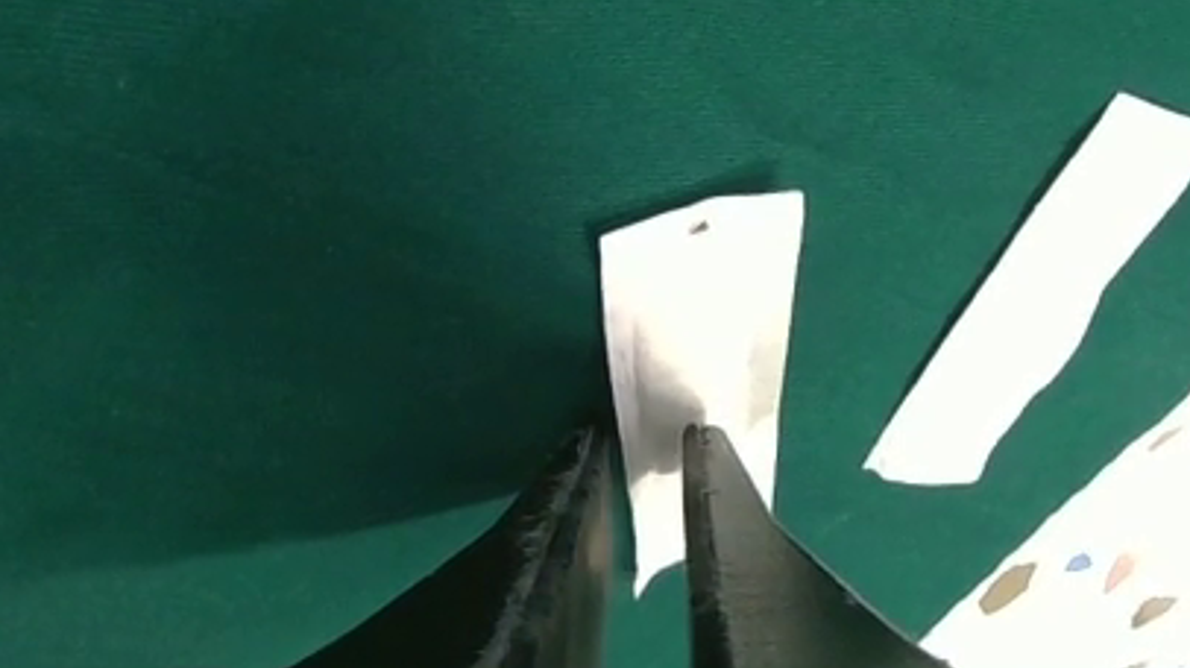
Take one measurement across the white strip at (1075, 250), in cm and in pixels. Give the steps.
Physical span ≈ 7.0 cm
Endpoints: (895, 480), (1183, 114)
Apparent span = √((1183 - 895)² + (480 - 114)²) = 466 px
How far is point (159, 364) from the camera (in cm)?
10.9
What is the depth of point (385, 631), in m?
0.083
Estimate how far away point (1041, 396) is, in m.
0.188
